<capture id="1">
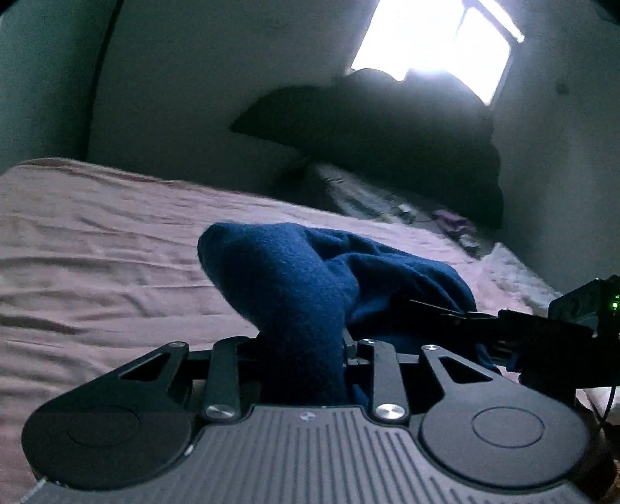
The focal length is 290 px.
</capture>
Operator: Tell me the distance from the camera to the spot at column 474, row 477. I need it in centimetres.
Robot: 4
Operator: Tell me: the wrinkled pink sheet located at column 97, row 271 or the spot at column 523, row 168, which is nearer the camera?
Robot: wrinkled pink sheet located at column 97, row 271
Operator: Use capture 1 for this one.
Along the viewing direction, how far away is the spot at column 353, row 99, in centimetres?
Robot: 125
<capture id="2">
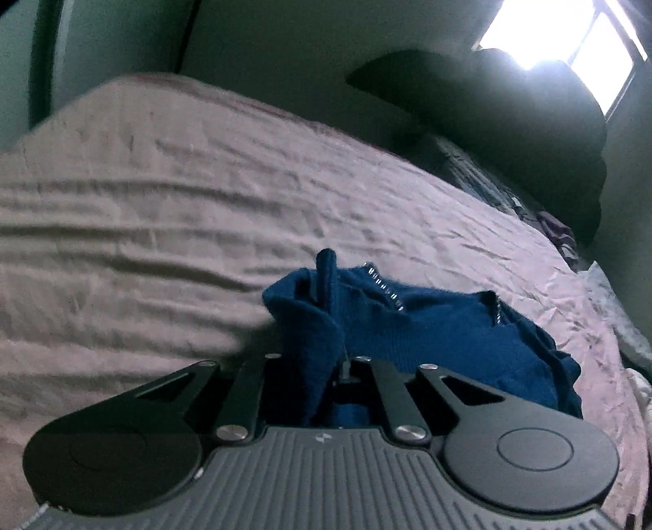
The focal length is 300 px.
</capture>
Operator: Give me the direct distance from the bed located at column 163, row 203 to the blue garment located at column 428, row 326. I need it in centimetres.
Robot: 25
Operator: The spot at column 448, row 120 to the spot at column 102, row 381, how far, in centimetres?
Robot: 150
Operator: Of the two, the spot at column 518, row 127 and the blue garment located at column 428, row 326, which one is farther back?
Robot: spot at column 518, row 127
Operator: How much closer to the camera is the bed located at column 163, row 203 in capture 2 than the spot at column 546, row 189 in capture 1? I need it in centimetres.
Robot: 138
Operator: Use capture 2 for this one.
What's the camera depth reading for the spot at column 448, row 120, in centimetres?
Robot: 120
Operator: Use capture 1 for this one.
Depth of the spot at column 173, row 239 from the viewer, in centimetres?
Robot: 37
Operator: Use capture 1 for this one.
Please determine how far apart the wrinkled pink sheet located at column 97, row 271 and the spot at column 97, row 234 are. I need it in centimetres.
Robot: 8
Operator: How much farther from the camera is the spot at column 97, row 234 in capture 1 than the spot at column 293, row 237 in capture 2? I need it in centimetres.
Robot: 4
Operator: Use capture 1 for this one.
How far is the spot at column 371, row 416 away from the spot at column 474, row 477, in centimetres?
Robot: 3
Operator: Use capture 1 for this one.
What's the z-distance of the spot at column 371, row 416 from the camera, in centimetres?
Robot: 6
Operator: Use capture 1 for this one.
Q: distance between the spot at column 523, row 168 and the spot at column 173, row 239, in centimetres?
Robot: 241
